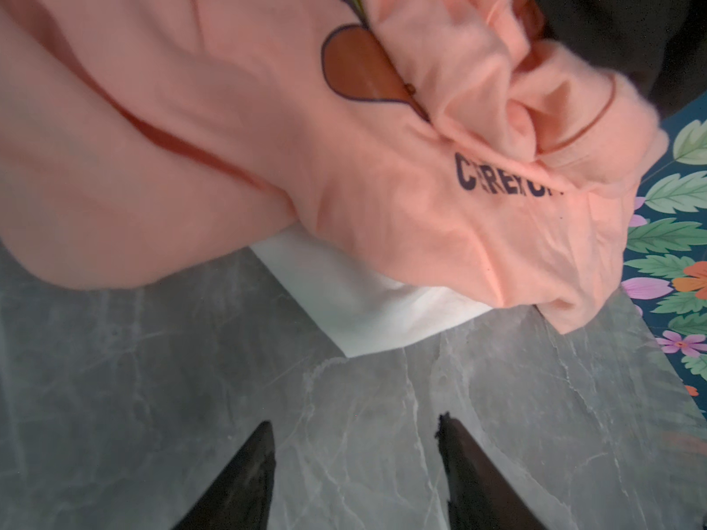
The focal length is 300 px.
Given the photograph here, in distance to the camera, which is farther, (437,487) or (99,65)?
(437,487)

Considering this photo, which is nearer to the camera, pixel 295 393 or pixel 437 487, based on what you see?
pixel 295 393

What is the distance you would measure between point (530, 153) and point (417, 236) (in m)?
0.055

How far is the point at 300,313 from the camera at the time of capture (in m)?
0.127

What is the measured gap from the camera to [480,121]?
99mm

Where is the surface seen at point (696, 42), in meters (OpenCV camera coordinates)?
(0.145, -0.088, 0.120)

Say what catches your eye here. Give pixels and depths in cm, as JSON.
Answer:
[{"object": "peach-pink T-shirt", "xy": [185, 160], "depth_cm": 8.3}, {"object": "cloth", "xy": [369, 298], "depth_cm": 12.4}]

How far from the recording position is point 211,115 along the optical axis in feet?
0.275

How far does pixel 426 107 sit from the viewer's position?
100 millimetres

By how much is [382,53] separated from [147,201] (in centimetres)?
8.1

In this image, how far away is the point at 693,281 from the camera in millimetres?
316

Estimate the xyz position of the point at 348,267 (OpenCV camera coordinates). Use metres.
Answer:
(-0.002, 0.001, 0.119)

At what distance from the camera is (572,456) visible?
0.222 meters

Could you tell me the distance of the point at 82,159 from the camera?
7.5cm

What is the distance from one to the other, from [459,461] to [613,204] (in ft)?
0.697

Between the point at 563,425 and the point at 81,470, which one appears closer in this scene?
the point at 81,470

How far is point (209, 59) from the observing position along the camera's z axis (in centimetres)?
8.2

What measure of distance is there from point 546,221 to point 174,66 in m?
0.160
